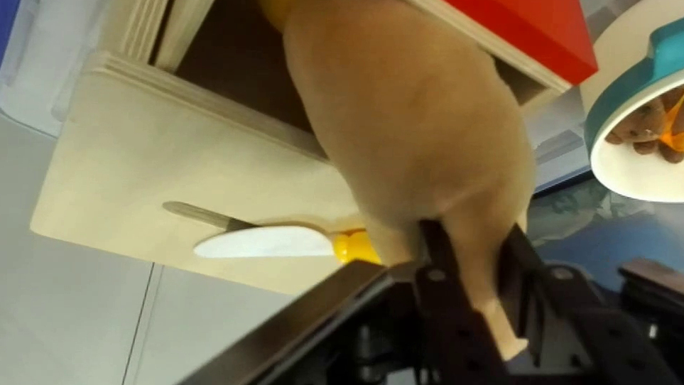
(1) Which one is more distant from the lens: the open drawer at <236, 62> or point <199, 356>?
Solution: Point <199, 356>
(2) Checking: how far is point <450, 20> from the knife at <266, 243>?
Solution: 5.7 inches
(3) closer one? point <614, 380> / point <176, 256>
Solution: Point <614, 380>
